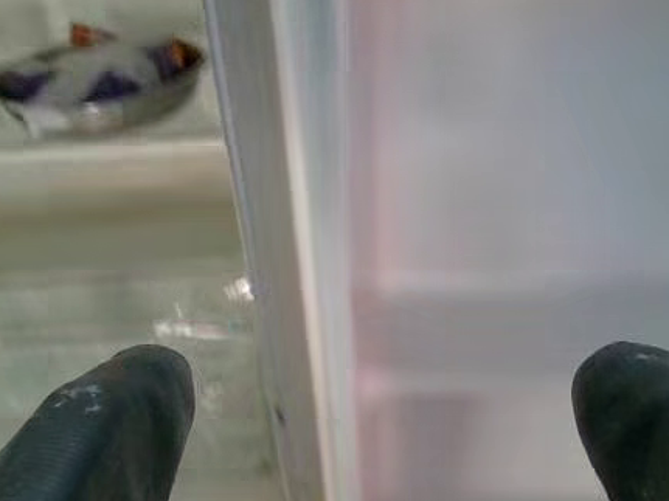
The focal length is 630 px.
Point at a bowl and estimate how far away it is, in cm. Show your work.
Location: (95, 82)
Endpoints: (13, 115), (199, 49)
Size in pixels = √((199 − 13)² + (115 − 49)²) = 197 px
True size ≈ 14.9 cm
Distance from the camera = focal length × true size ÷ size in pixels = 630 × 14.9 ÷ 197 = 47.6 cm
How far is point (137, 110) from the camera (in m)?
0.440
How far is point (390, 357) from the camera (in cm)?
30.7
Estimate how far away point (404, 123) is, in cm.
23.0
